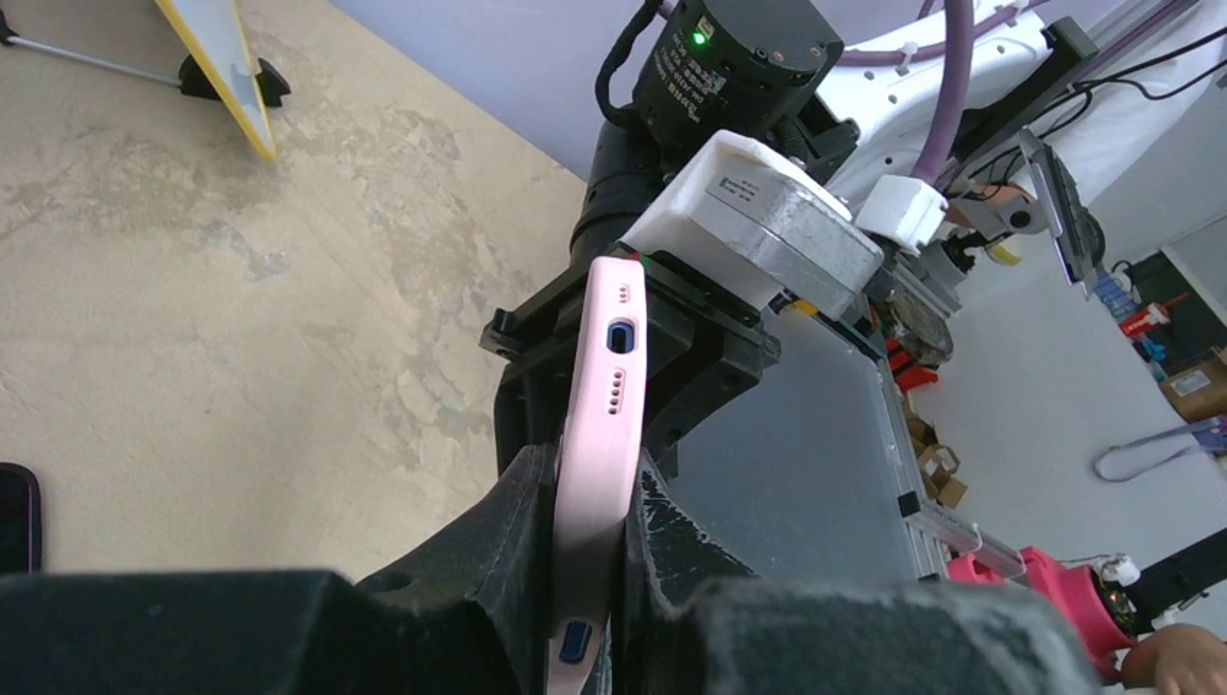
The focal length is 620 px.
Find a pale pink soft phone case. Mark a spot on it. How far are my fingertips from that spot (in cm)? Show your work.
Where the fingertips would meet: pixel (590, 459), depth ≈ 14.8 cm
Pale pink soft phone case: pixel (608, 380), depth ≈ 11.4 cm
Forward = object depth − fingertip depth = 11.4 − 14.8 = -3.4 cm
Right of the fingertips ≈ 0.5 cm
Down from the fingertips ≈ -2.0 cm
Total distance = √(forward² + right² + down²) = √((-3.4)² + 0.5² + (-2.0)²) = 4.0 cm
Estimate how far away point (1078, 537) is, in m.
2.368
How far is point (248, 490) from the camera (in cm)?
34.8
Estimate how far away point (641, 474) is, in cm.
11.8
